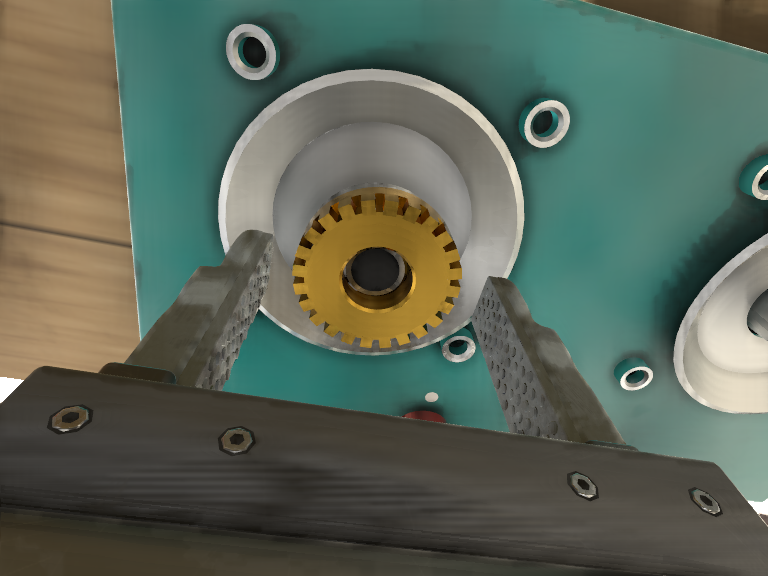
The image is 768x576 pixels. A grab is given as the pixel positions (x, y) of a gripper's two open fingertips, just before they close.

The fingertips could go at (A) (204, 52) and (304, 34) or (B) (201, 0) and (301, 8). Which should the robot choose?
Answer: A

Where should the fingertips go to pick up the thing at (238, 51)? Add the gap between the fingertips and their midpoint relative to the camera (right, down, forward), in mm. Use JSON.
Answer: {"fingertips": [[183, 75], [330, 23]], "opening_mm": 61, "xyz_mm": [-49, -90, 161]}

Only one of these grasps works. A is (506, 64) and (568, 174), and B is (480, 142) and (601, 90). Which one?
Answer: A

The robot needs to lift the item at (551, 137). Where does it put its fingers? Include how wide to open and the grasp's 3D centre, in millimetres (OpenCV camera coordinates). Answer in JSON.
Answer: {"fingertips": [[518, 71], [561, 167]], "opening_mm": 45, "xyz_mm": [65, -69, 176]}

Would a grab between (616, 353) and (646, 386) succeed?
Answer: Yes

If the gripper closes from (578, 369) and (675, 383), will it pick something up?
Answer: No

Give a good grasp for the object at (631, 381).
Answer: [[624, 334], [637, 403]]

